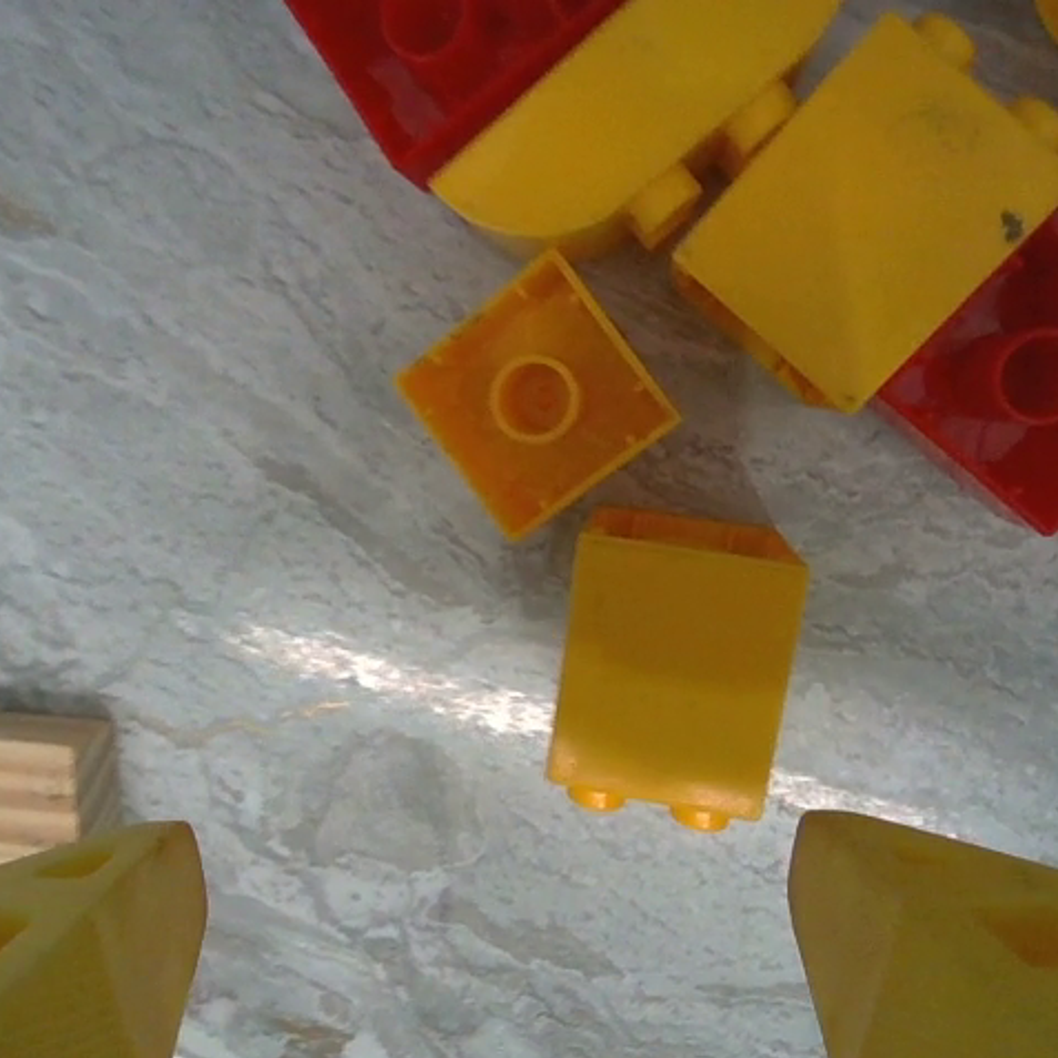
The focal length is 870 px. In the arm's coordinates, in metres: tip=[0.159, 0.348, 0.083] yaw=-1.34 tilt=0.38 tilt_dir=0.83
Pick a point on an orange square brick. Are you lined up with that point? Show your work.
Orange square brick: pixel (537, 415)
Where the gripper would land: (548, 744)
Gap right in the picture ≈ -0.004 m
Gap up in the picture ≈ 0.047 m
Picture right, in the arm's axes = (cos(yaw), sin(yaw)) = (cos(-1.34), sin(-1.34)) = (0.229, -0.973)
Picture up, in the arm's axes = (-sin(yaw), cos(yaw)) = (0.973, 0.229)
Move = gap right × picture right + gap up × picture up = -0.004 × (0.229, -0.973) + 0.047 × (0.973, 0.229) = (0.045, 0.015) m
New position = tip + move = (0.159, 0.348) + (0.045, 0.015) = (0.204, 0.363) m
Length of the move = √(0.045² + 0.015²) = 0.047 m
Lined up (within 0.02 m)? 0.047 ≥ 0.02, so no
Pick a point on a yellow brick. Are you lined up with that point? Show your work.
Yellow brick: pixel (675, 666)
Where the gripper would land: (548, 744)
Gap right in the picture ≈ 0.017 m
Gap up in the picture ≈ 0.012 m
Picture right, in the arm's axes = (cos(yaw), sin(yaw)) = (cos(-1.34), sin(-1.34)) = (0.229, -0.973)
Picture up, in the arm's axes = (-sin(yaw), cos(yaw)) = (0.973, 0.229)
Move = gap right × picture right + gap up × picture up = 0.017 × (0.229, -0.973) + 0.012 × (0.973, 0.229) = (0.016, -0.014) m
New position = tip + move = (0.159, 0.348) + (0.016, -0.014) = (0.175, 0.334) m
Length of the move = √(0.016² + (-0.014)²) = 0.021 m
Lined up (within 0.02 m)? 0.021 ≥ 0.02, so no
